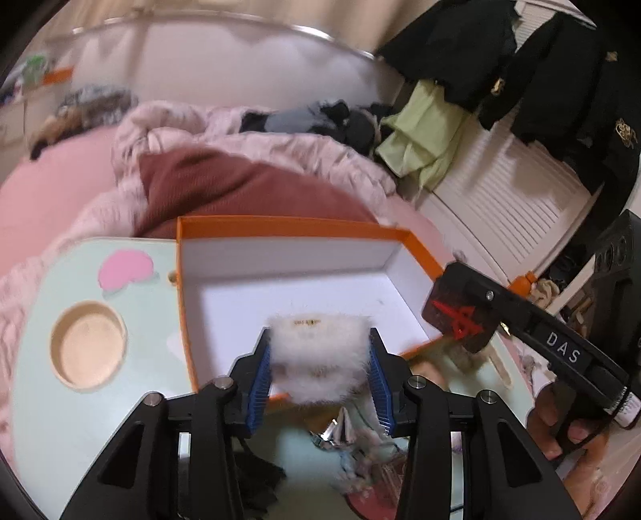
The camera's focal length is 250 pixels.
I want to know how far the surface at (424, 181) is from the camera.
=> About 0.955 m.
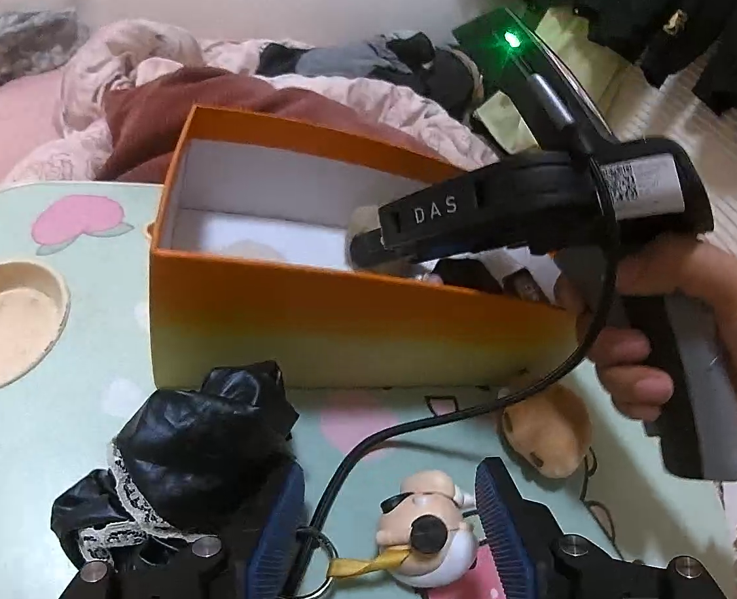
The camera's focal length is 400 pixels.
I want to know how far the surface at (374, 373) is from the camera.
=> About 0.170 m.
